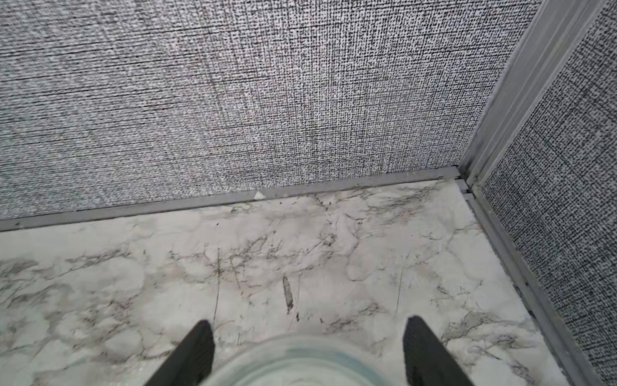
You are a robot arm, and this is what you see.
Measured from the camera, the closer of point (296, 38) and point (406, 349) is point (406, 349).
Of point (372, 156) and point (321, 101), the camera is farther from point (372, 156).
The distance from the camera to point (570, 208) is 35.5 centimeters.
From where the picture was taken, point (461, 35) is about 33.1 centimeters away.
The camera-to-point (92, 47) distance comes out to 28.8 centimeters.
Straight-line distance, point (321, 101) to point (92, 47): 27.4 centimeters.
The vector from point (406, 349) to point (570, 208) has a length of 40.5 centimeters.
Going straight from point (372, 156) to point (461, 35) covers 19.2 centimeters.
